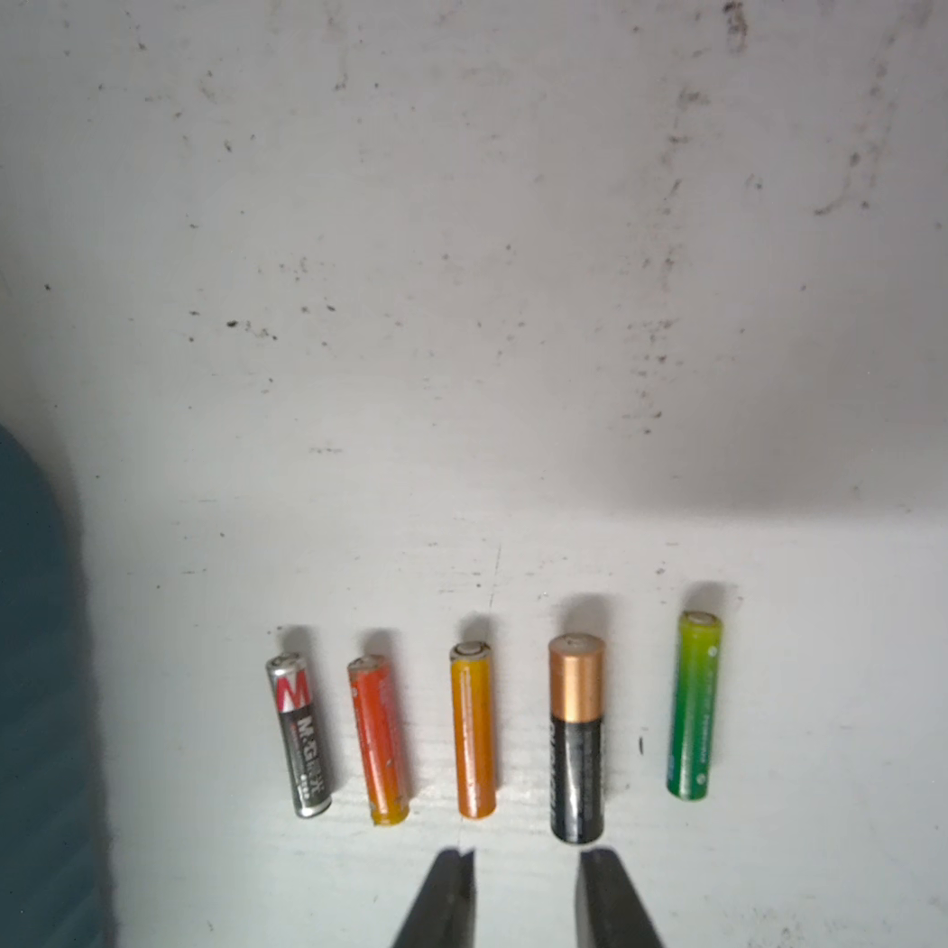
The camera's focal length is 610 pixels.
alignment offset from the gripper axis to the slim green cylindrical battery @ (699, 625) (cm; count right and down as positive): [4.4, -0.8]
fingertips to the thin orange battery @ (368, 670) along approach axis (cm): 6.2
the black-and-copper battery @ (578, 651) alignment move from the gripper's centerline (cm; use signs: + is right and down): [1.6, -0.2]
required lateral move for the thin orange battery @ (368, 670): left
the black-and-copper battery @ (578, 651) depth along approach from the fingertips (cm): 5.5
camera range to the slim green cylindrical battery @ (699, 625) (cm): 14.2
